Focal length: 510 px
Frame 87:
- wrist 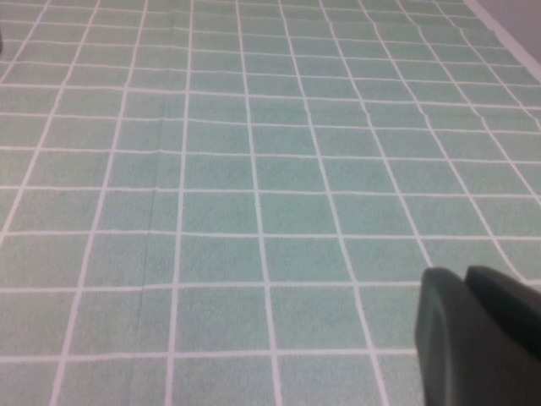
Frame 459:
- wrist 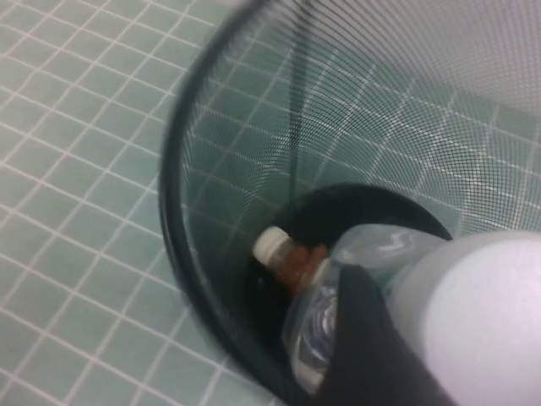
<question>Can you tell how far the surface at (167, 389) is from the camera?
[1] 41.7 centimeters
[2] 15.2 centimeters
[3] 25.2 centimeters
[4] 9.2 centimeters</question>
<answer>[1]</answer>
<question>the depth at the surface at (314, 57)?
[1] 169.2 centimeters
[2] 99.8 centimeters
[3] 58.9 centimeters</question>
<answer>[3]</answer>
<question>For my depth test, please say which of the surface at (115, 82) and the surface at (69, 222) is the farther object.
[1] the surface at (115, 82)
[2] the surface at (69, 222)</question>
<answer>[1]</answer>
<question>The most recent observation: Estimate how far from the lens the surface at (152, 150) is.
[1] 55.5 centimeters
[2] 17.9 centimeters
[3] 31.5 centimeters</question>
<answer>[1]</answer>
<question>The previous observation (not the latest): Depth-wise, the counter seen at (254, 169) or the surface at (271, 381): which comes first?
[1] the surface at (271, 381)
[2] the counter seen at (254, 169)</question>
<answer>[1]</answer>
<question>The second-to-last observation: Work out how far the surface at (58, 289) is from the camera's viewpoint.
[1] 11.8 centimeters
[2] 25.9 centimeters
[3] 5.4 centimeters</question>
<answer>[2]</answer>
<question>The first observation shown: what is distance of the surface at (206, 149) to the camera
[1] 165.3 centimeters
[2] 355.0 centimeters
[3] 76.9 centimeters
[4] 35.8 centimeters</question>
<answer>[4]</answer>
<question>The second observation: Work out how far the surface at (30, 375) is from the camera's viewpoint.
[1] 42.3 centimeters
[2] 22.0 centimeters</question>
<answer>[1]</answer>
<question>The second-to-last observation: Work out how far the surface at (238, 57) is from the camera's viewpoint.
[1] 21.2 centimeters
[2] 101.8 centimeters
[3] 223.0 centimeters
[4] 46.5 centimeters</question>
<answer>[4]</answer>
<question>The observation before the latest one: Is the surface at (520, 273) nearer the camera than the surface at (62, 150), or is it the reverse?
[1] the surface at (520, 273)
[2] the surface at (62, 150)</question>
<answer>[1]</answer>
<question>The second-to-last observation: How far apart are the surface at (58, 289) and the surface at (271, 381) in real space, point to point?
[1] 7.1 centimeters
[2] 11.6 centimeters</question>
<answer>[2]</answer>
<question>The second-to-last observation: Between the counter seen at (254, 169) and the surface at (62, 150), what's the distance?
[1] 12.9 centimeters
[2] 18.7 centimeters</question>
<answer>[1]</answer>
